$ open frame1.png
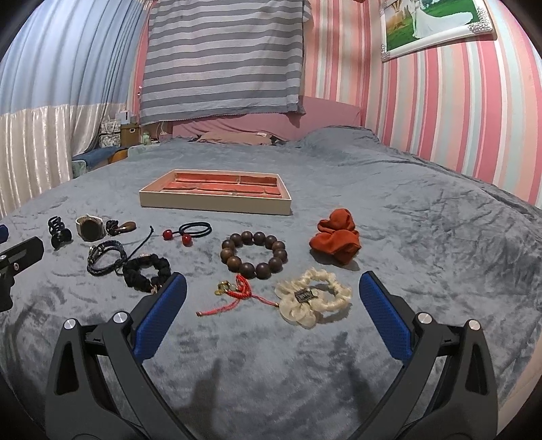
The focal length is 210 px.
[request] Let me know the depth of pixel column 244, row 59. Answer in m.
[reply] 1.65
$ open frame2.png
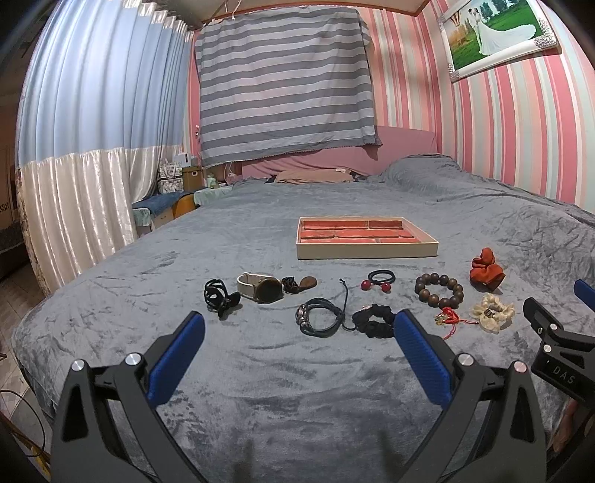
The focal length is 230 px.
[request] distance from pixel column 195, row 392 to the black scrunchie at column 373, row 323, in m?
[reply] 0.22
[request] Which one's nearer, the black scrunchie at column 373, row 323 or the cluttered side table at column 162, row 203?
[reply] black scrunchie
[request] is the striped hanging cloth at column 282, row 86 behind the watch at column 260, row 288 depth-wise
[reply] yes
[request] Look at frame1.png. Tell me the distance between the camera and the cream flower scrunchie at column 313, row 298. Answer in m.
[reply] 0.21
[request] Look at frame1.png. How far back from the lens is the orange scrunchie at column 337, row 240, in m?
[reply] 0.28
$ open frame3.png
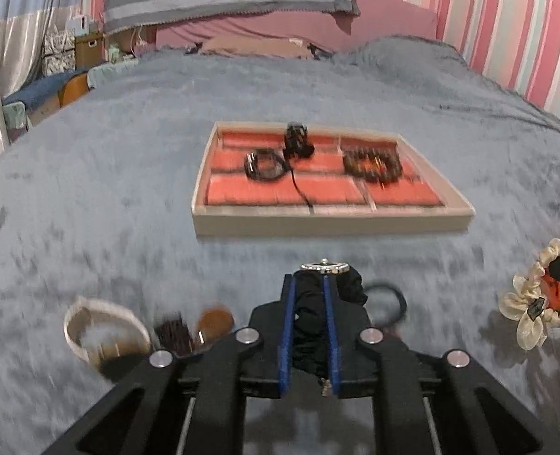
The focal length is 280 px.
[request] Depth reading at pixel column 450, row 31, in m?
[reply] 1.37
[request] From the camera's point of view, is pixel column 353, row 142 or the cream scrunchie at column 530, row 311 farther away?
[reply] pixel column 353, row 142
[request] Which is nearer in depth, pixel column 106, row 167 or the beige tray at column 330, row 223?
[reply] beige tray at column 330, row 223
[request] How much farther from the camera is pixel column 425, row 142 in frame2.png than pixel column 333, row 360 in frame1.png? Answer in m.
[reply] 1.76
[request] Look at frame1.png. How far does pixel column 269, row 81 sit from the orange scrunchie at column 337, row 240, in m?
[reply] 2.01
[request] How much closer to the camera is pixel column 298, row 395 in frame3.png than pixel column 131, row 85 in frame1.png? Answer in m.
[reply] 1.58
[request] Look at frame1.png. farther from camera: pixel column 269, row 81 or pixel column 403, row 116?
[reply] pixel column 269, row 81
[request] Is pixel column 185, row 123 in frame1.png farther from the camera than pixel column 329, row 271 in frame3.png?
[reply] yes
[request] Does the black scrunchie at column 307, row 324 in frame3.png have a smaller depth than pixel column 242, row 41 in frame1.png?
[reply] yes
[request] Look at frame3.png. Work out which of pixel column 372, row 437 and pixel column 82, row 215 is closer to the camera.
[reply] pixel column 372, row 437
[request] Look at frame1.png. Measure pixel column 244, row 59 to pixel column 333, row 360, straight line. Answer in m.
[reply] 2.28
